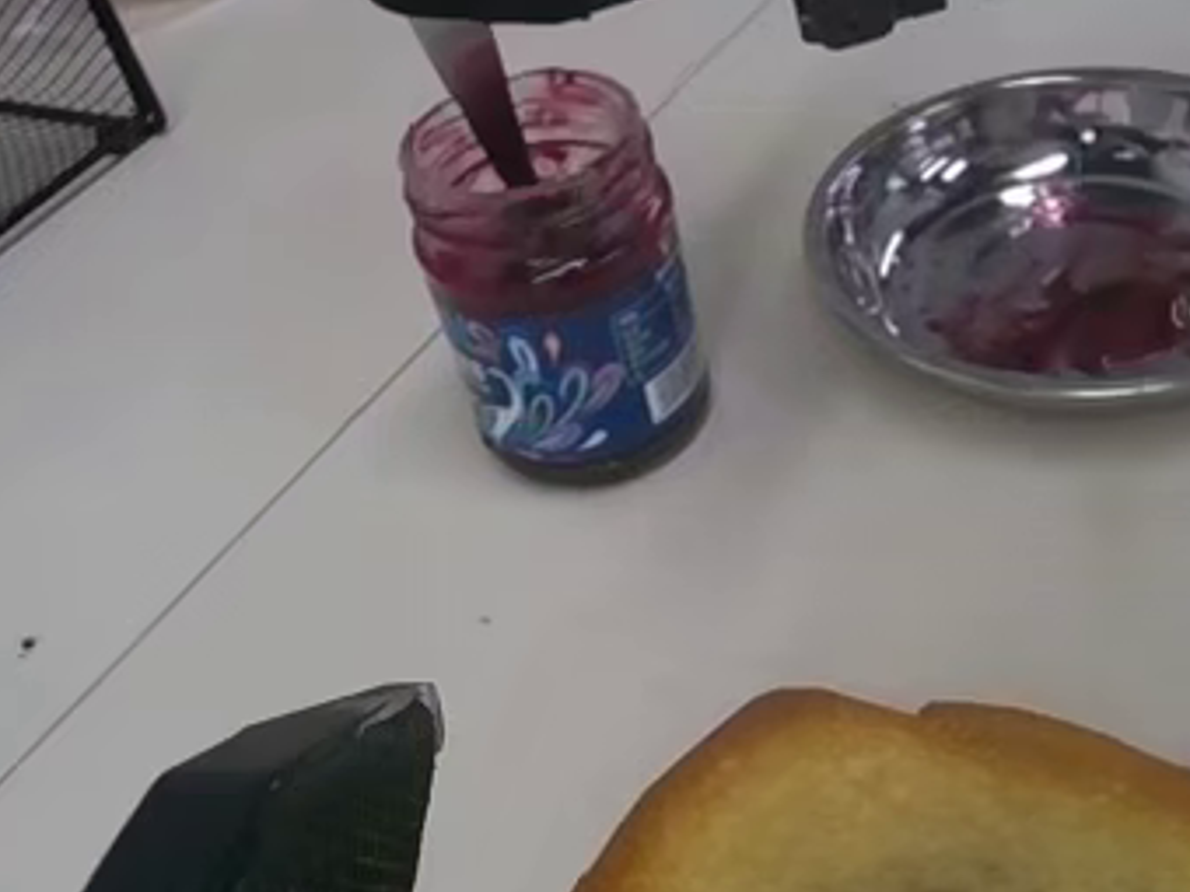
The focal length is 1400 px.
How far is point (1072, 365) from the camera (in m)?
0.337
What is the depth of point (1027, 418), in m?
0.330
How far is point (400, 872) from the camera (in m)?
0.091
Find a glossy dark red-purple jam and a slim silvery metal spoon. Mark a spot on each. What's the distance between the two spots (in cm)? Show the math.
Glossy dark red-purple jam: pixel (547, 285), depth: about 28.6 cm
Slim silvery metal spoon: pixel (495, 106), depth: about 27.7 cm
Gap across the image: about 3.5 cm
Depth gap = 28.6 - 27.7 = 0.9 cm
Total distance = sqrt(gap across the image^2 + depth gap^2) = sqrt(3.5^2 + 0.9^2) = 3.6 cm
